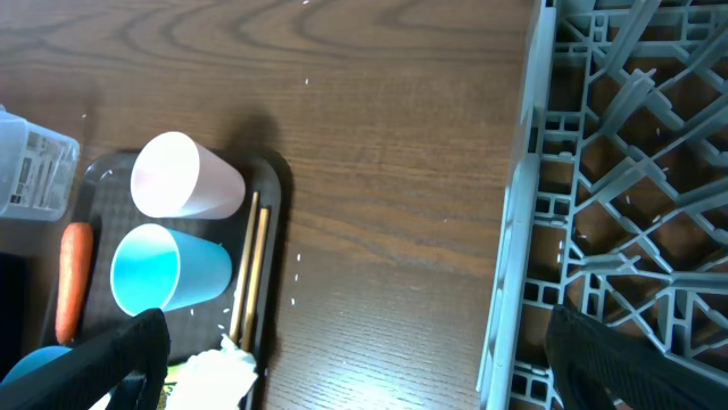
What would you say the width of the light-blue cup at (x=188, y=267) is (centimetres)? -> 6.7 centimetres, roughly.
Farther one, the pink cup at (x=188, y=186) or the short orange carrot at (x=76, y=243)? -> The short orange carrot is farther.
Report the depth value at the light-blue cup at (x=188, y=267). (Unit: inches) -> I'd estimate 12.3 inches.
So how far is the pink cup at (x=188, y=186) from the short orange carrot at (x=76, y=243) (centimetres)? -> I get 22.2 centimetres.
